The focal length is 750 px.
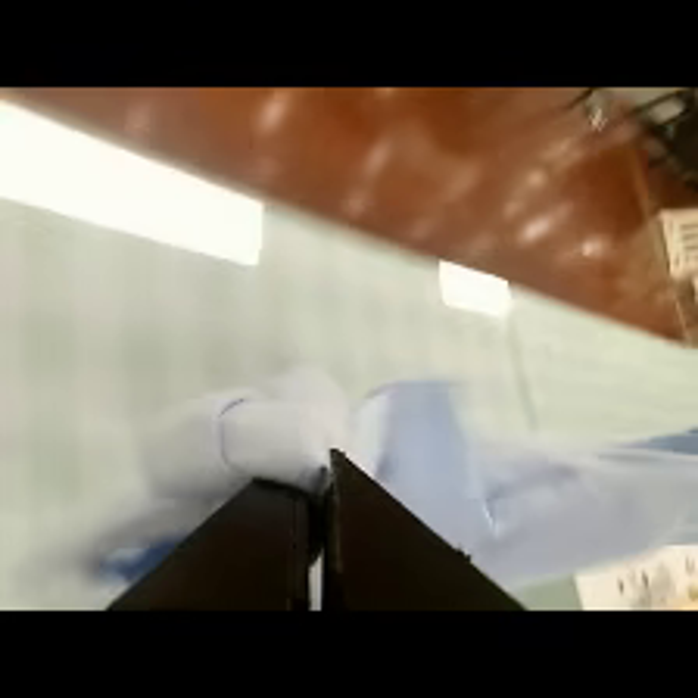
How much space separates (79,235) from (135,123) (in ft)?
0.486

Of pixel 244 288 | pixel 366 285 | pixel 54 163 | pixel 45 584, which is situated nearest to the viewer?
pixel 45 584

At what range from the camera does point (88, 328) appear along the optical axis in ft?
1.820

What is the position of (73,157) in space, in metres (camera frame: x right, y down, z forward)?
(-0.201, -0.163, 0.597)

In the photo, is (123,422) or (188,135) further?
(188,135)

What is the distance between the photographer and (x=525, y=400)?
1.000m

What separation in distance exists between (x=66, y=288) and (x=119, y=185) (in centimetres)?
12.0

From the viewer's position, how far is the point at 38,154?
573mm

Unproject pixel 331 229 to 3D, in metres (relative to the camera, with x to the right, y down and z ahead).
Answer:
(0.007, -0.145, 0.821)

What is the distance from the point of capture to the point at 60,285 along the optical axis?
1.789ft

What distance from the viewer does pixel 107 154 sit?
62.6cm

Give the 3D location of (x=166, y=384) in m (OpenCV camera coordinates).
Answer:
(-0.126, 0.019, 0.593)

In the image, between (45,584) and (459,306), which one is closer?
(45,584)

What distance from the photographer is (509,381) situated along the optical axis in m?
0.987

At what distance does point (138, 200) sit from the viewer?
0.633 m

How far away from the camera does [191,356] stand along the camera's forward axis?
24.37 inches

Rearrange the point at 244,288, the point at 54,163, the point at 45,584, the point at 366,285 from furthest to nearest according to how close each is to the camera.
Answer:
the point at 366,285 → the point at 244,288 → the point at 54,163 → the point at 45,584

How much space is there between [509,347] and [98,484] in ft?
2.127

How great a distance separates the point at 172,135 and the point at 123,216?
123mm

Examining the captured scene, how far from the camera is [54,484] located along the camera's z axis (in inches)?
19.99

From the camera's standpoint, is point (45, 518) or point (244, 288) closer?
point (45, 518)

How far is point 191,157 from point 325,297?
191 mm

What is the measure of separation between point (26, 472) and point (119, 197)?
0.244 metres
